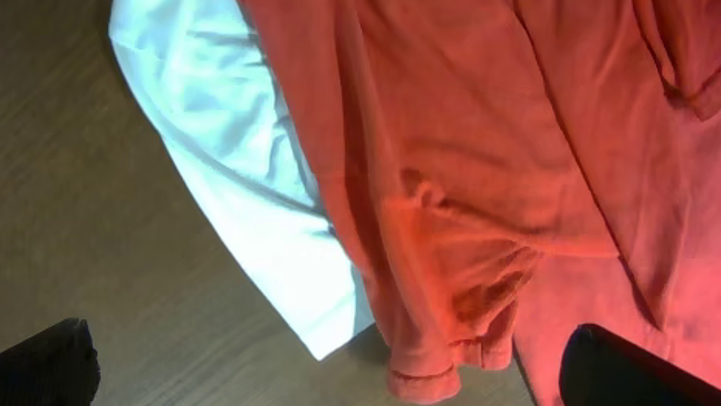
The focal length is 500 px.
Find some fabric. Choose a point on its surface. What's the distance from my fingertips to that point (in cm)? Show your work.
Where the fingertips would meet: at (327, 348), depth ≈ 9.5 cm
Fabric: at (197, 72), depth ≈ 26.2 cm
Ahead = object depth - fingertip depth = 26.2 - 9.5 = 16.7 cm
Right of the fingertips ≈ -6.8 cm
Down from the fingertips ≈ -8.3 cm
Straight-line distance = √(ahead² + right² + down²) = √(16.7² + (-6.8)² + (-8.3)²) = 19.8 cm
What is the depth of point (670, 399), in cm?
6.7
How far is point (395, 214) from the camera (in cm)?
25.6
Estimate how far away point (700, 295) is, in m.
0.284
